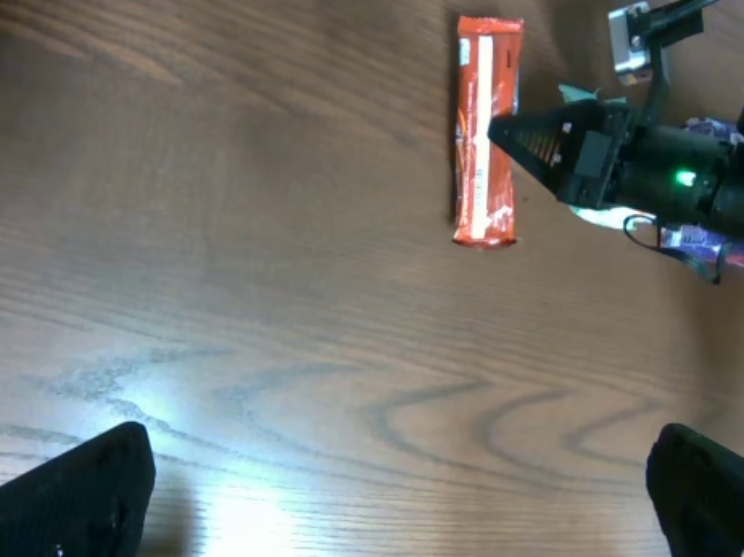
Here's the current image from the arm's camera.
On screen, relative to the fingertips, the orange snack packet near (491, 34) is higher.
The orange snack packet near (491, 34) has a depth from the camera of 0.403 m.
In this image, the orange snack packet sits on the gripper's right.
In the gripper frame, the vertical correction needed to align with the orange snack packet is 0.057 m up.
